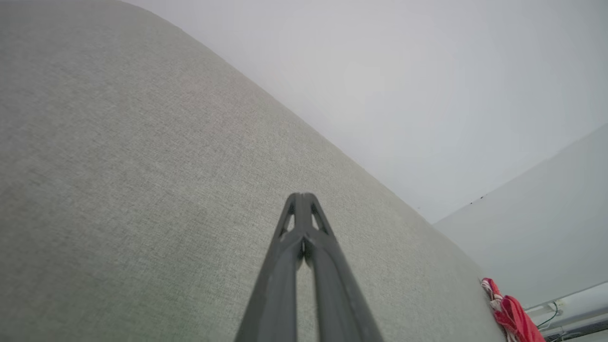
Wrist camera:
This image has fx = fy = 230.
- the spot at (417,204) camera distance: 78cm
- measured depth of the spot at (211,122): 26cm
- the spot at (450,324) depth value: 29cm
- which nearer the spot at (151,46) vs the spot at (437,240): The spot at (151,46)
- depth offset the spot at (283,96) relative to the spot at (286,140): 26cm
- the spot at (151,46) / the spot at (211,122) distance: 15cm
